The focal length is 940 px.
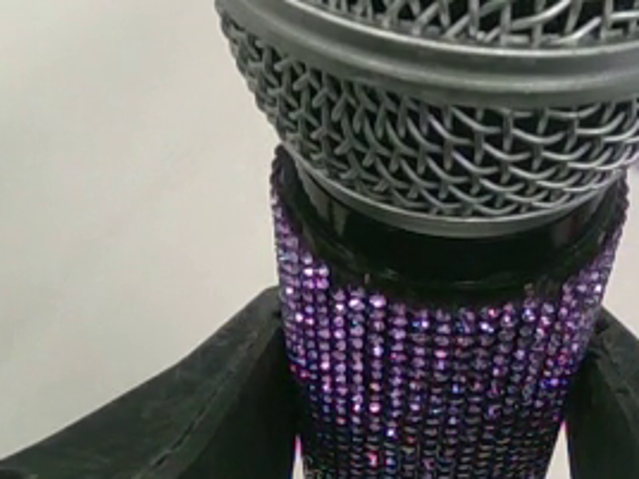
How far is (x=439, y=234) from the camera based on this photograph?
9.2cm

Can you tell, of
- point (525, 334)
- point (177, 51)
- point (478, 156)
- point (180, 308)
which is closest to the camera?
point (478, 156)

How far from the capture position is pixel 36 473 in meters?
0.082

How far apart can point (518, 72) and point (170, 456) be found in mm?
46

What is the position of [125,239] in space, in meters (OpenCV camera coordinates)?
(-0.098, 0.000, 0.496)

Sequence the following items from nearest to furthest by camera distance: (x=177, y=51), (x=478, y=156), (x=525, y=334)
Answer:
(x=478, y=156), (x=525, y=334), (x=177, y=51)

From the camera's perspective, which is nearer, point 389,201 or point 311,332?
point 389,201

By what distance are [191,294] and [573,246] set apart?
16.03 inches

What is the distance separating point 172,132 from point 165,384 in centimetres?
43.0

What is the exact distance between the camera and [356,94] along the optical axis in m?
0.075

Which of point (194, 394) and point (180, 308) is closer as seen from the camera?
point (194, 394)

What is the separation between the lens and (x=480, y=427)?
0.374ft

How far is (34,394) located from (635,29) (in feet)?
1.403

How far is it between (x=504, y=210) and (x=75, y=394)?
1.331 feet

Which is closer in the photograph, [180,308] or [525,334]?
[525,334]

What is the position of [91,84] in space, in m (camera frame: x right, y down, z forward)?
(-0.122, -0.085, 0.527)

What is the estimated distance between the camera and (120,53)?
53.8 cm

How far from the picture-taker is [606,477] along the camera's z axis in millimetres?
104

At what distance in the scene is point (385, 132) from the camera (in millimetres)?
77

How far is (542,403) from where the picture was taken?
115mm

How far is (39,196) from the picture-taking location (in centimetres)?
49.6

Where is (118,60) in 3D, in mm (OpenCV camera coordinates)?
(-110, -100, 536)
